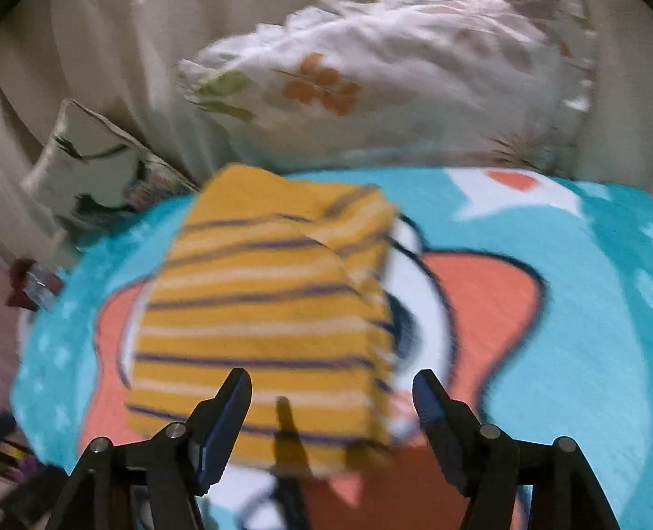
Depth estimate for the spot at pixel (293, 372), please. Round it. 6 in
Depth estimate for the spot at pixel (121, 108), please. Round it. 13 in
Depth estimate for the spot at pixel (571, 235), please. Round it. 8 in
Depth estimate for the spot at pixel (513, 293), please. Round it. 8 in
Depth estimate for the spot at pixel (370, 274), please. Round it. 8 in
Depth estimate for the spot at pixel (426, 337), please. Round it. 8 in
